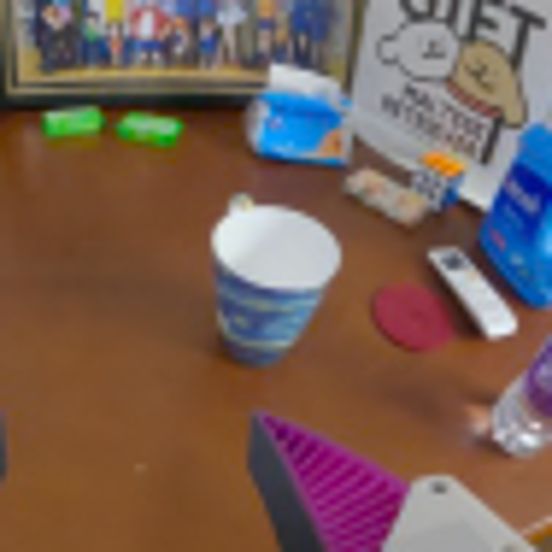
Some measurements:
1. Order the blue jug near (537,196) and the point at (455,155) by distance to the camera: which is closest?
The nearer one is the blue jug near (537,196).
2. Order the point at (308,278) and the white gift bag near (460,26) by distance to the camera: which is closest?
The nearer one is the point at (308,278).
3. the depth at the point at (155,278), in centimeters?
48.2 cm, roughly.
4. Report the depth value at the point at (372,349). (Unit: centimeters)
It's roughly 46.9 cm from the lens.
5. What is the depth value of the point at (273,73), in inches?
I'd estimate 24.6 in.
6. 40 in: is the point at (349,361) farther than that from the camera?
No
